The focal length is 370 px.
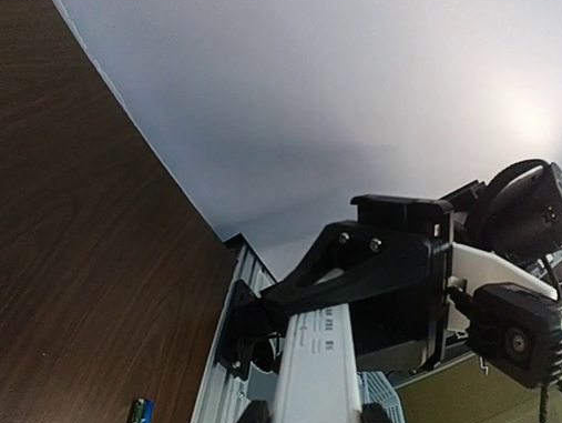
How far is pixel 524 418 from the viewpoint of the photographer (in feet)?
6.315

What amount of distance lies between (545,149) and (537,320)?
703mm

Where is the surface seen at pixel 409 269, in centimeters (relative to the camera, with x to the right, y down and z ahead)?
(6.0, 2.7, 16.5)

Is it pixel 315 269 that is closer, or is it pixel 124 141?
pixel 315 269

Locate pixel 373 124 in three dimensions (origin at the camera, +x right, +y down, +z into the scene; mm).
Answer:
(166, -159, 655)

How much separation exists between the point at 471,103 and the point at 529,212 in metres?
0.509

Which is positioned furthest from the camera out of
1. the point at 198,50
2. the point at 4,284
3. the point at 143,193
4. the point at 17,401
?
the point at 198,50

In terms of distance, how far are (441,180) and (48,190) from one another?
66.6 cm

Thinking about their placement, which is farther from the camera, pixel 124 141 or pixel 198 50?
pixel 198 50

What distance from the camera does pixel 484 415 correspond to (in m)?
2.126

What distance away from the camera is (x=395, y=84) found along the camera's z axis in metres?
0.619

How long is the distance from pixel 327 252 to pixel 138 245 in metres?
0.377

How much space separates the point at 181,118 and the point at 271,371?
0.488 metres

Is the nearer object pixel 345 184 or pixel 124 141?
pixel 124 141

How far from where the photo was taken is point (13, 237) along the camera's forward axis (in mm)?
318

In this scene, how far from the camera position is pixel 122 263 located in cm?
45.0

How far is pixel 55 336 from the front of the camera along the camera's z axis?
311 mm

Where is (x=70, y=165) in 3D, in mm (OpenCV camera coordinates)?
(-279, -61, 440)

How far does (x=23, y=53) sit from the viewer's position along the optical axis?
426mm

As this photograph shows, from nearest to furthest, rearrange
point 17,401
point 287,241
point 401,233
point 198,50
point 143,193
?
1. point 401,233
2. point 17,401
3. point 143,193
4. point 198,50
5. point 287,241

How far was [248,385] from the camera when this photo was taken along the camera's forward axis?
54.1 centimetres

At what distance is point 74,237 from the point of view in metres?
0.397

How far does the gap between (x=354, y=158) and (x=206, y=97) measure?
0.295 metres
